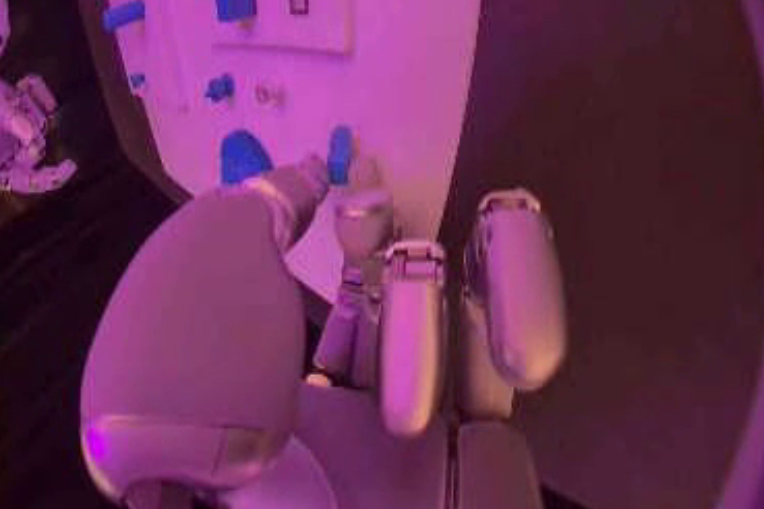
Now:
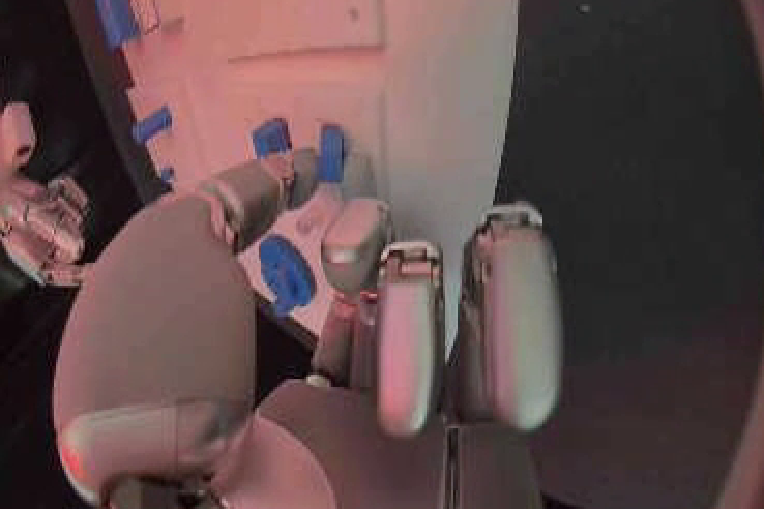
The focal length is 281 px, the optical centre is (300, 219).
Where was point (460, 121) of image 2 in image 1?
out of view
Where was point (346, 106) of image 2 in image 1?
out of view
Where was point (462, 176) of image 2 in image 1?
out of view
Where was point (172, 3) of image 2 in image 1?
out of view
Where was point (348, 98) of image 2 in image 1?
out of view
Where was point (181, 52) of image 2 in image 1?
out of view
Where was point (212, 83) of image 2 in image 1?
out of view
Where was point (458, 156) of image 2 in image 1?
out of view
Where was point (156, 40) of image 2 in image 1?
out of view
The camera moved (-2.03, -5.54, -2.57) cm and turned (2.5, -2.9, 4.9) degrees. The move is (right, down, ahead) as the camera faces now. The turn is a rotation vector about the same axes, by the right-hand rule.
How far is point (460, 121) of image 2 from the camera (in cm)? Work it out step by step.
Same point in image 1: out of view, so can't triangulate
Depth by eye ~ 10.0 cm
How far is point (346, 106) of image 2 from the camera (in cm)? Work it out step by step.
Same point in image 1: out of view, so can't triangulate
Depth by eye ~ 12.8 cm
